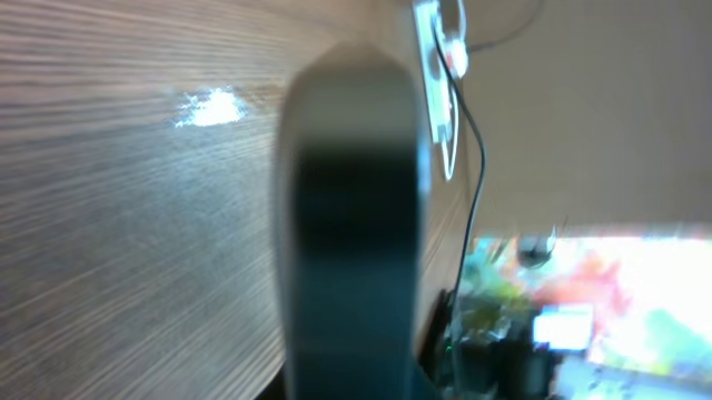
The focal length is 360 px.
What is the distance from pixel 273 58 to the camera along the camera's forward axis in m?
0.210

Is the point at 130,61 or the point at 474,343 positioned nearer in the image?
the point at 130,61

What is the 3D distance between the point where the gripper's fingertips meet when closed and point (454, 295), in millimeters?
563

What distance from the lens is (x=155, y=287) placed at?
5.60 inches

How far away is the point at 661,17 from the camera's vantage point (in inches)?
27.67

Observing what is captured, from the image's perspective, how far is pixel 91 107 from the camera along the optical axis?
12.1 centimetres

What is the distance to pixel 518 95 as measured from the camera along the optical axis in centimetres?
82.7

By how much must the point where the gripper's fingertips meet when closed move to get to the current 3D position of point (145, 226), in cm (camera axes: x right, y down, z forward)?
(-8.1, -2.4, 4.3)

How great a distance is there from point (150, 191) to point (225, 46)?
82 mm

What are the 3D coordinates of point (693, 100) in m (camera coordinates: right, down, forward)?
(0.682, -0.203, 0.722)

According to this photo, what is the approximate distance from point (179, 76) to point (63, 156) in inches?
2.27

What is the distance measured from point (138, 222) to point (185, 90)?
0.060 meters

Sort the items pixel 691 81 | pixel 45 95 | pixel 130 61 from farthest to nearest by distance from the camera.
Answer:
pixel 691 81
pixel 130 61
pixel 45 95

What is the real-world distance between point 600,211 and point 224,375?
0.919m

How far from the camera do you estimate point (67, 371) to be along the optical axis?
115mm

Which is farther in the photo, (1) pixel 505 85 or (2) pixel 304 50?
(1) pixel 505 85

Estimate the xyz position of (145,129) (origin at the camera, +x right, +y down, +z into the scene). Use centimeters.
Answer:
(-8.2, -2.8, 13.8)

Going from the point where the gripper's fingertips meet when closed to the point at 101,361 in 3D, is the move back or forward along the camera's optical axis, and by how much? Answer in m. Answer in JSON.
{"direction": "forward", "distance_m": 0.029}

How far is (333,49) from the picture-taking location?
10.83 inches

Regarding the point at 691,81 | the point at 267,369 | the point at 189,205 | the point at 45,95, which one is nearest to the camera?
the point at 267,369

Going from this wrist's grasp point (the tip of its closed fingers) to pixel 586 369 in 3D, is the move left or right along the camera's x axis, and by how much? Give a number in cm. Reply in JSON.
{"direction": "right", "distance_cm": 26.6}

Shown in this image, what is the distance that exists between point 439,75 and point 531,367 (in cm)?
40.4

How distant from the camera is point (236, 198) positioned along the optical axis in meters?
0.183

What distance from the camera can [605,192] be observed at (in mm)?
822

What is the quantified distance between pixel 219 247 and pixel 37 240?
2.88 inches

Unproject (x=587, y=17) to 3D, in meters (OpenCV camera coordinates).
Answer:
(0.482, -0.383, 0.741)

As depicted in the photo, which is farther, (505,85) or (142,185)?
(505,85)
